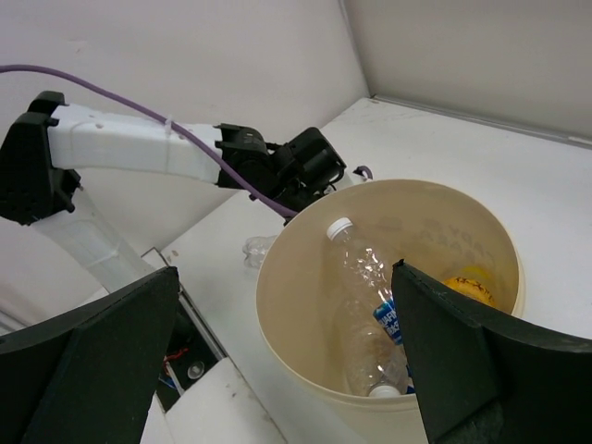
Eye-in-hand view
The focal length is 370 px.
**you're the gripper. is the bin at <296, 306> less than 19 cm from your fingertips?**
No

